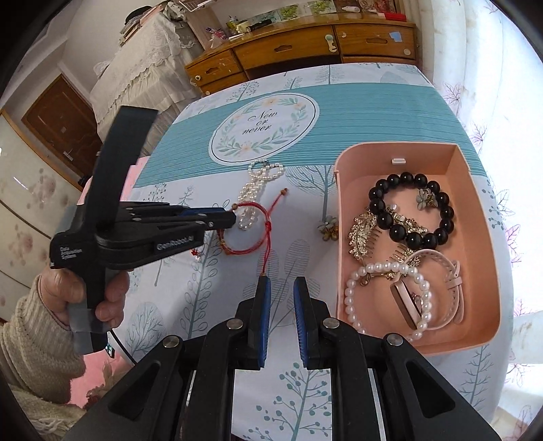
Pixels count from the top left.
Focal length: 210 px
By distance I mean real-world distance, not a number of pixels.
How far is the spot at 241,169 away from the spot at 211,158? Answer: 82 millimeters
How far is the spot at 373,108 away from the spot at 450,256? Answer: 244 millimeters
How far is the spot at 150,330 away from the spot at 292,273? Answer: 211 millimeters
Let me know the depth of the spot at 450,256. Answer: 144 millimeters
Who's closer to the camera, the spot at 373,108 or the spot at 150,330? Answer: the spot at 150,330
